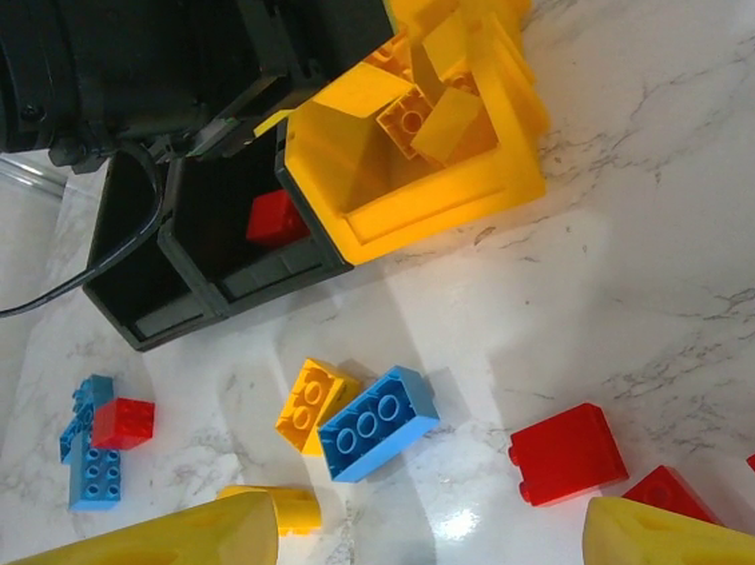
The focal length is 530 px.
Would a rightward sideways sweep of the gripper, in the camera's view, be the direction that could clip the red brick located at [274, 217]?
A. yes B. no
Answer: B
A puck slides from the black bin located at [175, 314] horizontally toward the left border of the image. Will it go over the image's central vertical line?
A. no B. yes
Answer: A
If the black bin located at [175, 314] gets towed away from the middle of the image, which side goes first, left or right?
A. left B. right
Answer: A
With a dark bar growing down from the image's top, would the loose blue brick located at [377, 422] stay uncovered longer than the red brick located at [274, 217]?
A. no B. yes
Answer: B
